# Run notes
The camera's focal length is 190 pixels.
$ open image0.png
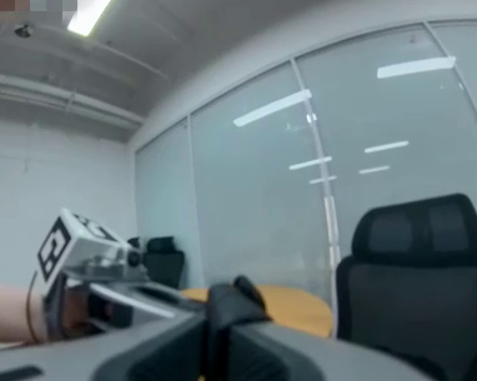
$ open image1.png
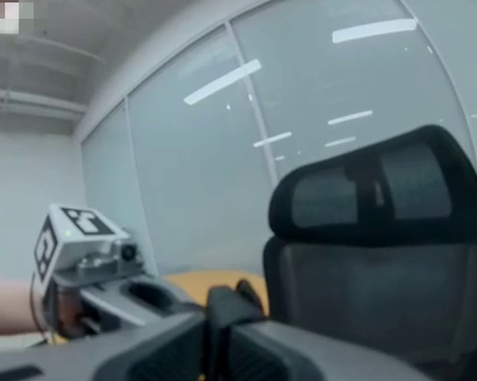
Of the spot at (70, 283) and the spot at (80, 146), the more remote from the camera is the spot at (80, 146).
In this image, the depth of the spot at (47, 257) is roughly 11 centimetres.
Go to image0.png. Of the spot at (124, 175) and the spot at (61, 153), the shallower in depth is the spot at (61, 153).
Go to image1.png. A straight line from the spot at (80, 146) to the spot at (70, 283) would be 266 centimetres long.
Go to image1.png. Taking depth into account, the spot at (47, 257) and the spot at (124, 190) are 162 centimetres apart.
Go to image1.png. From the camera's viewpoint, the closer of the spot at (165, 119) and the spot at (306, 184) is the spot at (306, 184).
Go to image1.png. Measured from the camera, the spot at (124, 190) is 149 centimetres away.
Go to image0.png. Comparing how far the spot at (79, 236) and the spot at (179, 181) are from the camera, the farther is the spot at (179, 181).
